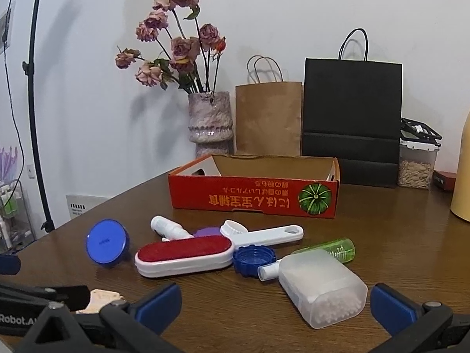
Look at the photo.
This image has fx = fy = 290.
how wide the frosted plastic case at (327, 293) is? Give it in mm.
65
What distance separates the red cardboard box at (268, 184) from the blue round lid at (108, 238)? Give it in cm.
28.3
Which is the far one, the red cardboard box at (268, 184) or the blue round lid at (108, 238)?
red cardboard box
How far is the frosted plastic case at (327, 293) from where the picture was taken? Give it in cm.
25.4
